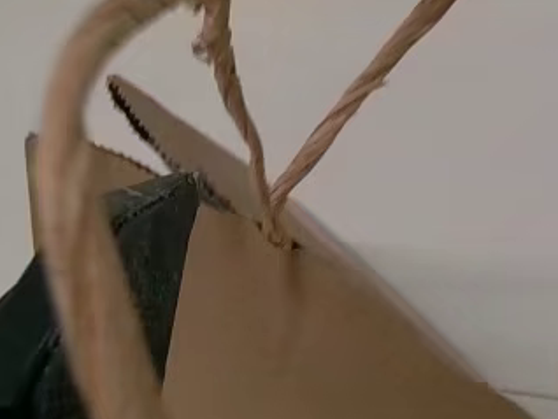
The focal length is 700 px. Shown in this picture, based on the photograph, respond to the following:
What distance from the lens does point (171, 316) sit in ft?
0.32

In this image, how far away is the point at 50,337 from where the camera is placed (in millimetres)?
69

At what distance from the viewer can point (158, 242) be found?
0.09m

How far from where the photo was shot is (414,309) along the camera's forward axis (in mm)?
259

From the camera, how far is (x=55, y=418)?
0.07 meters
